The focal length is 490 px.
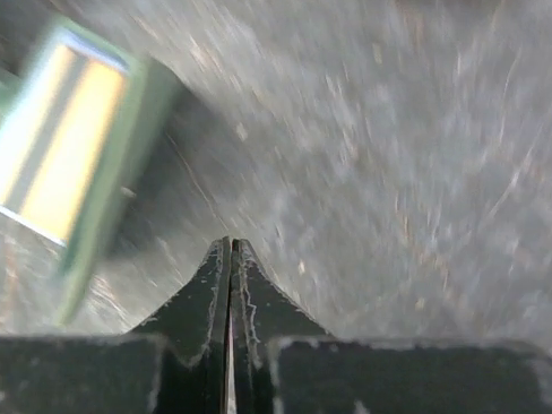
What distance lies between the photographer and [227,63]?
9.39 inches

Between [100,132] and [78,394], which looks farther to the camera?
[100,132]

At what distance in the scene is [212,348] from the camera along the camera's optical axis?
0.231ft

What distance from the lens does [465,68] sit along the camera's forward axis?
23.0 centimetres

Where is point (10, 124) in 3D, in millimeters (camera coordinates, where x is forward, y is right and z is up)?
(239, -136, 42)

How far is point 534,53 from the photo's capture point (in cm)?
22.7

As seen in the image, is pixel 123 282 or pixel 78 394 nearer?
pixel 78 394

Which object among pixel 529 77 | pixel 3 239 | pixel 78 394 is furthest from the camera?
pixel 3 239

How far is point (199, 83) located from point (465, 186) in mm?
135

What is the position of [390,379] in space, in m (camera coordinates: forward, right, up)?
(0.033, 0.007, -0.011)

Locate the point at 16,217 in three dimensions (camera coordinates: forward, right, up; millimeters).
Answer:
(235, -130, -5)

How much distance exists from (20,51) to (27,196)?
80mm

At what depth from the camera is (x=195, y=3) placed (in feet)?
0.784

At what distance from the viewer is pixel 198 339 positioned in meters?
0.075

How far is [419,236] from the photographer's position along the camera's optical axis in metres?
0.234

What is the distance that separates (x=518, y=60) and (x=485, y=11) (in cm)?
2.7

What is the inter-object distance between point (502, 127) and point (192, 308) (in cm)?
19.1

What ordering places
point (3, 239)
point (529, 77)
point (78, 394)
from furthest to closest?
1. point (3, 239)
2. point (529, 77)
3. point (78, 394)

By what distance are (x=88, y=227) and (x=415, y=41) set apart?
179 mm

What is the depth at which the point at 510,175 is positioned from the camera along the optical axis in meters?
0.230

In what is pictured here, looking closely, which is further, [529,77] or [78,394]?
[529,77]

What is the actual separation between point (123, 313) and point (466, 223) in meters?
0.173

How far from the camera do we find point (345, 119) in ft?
0.771
